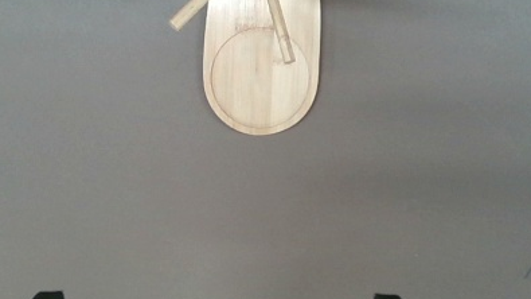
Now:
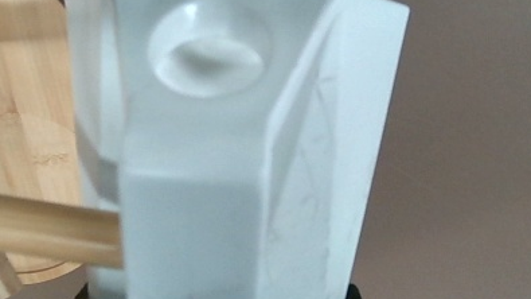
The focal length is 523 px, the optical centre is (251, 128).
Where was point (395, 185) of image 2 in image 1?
[495, 144]
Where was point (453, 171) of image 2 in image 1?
out of view
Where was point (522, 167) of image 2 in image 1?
out of view
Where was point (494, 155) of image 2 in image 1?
out of view
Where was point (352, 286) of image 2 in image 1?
on the gripper
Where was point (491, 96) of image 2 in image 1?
out of view
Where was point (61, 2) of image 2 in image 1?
out of view
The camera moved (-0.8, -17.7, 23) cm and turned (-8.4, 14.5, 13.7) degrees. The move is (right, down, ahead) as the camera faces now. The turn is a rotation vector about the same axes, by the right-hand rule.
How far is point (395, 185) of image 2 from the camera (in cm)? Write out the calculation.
Match in image 1: (495, 144)
Lens distortion: small
Without the rotation = (495, 144) rotated by (8.4, -14.5, -13.7) degrees = (339, 30)
Disparity in y = 30 - 185 = -155 px
Pixels from centre = 30 - 128 = -98 px
Depth = (focal length * move down - pixels from centre * move ahead) / disparity = (523 * (-17.7) - (-98) * 23) / (-155) = (-9257.1 - (-2254)) / (-155) = -7003.1 / (-155) = 45.2 cm
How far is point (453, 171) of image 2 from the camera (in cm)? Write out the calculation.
Match in image 1: out of view, so can't triangulate
Estimated depth: about 46.0 cm
